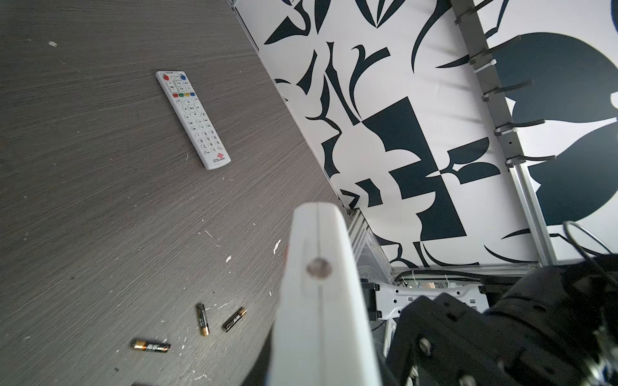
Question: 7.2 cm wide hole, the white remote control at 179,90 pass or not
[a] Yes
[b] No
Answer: a

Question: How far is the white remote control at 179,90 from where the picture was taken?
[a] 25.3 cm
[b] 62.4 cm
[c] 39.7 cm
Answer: c

